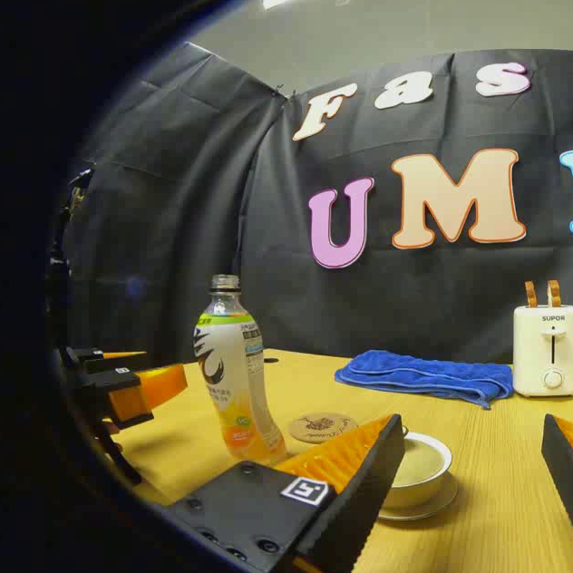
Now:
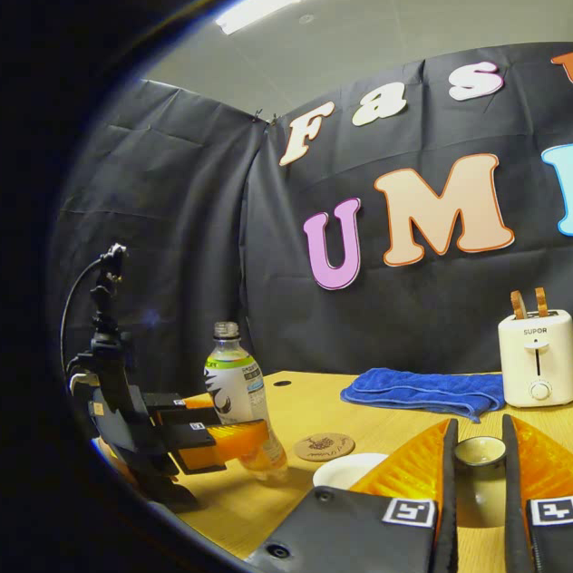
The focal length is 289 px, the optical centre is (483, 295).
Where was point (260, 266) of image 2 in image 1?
[258, 238]
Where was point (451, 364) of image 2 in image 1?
[452, 352]
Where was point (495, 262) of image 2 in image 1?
[504, 255]
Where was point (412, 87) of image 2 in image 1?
[439, 78]
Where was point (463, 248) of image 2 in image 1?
[474, 238]
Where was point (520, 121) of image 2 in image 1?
[543, 122]
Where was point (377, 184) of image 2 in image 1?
[395, 166]
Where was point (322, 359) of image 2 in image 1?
[313, 340]
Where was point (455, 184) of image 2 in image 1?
[473, 174]
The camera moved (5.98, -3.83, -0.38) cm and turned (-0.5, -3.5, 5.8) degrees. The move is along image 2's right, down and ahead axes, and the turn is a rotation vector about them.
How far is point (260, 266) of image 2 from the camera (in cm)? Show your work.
Match in image 1: (258, 238)
Lens distortion: too large to triangulate
Estimated depth ≈ 95.3 cm
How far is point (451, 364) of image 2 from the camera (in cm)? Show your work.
Match in image 1: (452, 352)
Lens distortion: too large to triangulate
Estimated depth ≈ 81.8 cm
